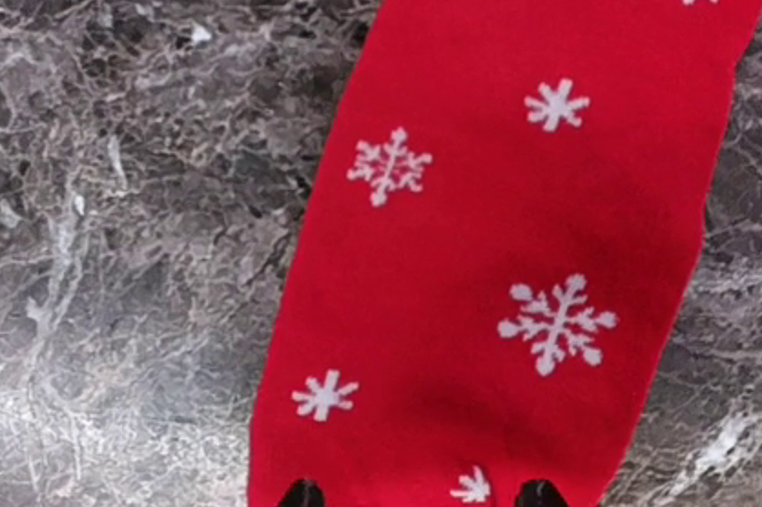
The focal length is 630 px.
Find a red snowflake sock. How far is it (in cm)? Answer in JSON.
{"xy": [502, 236], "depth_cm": 12.2}
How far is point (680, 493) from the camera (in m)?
0.141
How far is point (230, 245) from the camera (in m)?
0.126
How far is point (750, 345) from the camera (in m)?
0.138
